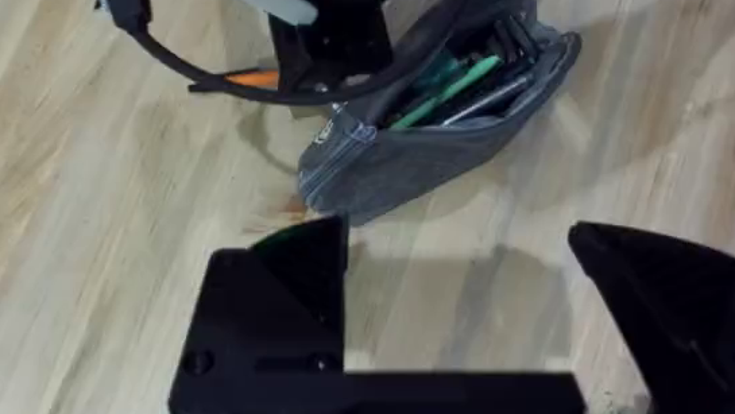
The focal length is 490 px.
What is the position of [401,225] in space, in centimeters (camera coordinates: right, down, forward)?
(2.7, 1.5, 39.7)

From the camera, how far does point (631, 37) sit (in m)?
0.413

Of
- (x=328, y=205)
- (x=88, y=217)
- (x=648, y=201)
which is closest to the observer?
(x=328, y=205)

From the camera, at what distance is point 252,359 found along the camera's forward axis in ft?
0.360

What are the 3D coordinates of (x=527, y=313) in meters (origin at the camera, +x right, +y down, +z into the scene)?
(0.122, 0.081, 0.379)

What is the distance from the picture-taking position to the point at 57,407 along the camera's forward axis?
1.276ft

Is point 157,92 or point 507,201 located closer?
point 507,201

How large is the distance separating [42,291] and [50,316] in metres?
0.022

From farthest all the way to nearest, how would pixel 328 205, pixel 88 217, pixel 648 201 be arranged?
pixel 88 217 → pixel 648 201 → pixel 328 205

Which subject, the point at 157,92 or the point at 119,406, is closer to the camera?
the point at 119,406

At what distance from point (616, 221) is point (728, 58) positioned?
0.537 feet

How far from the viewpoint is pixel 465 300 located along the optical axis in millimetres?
384

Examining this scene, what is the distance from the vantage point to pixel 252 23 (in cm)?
43.7

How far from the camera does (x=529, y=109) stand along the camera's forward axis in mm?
383

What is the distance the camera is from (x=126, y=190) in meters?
0.417

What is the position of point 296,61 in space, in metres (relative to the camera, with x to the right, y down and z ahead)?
(-0.047, -0.095, 0.317)

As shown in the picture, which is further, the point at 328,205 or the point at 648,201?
the point at 648,201

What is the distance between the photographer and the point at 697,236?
38.2cm

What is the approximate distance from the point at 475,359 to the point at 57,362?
0.337 m

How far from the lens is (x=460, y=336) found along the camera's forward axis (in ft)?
1.245

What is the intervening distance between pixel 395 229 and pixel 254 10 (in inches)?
9.33

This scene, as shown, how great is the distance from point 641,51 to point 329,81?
0.270m

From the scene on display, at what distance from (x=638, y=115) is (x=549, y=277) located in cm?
15.0
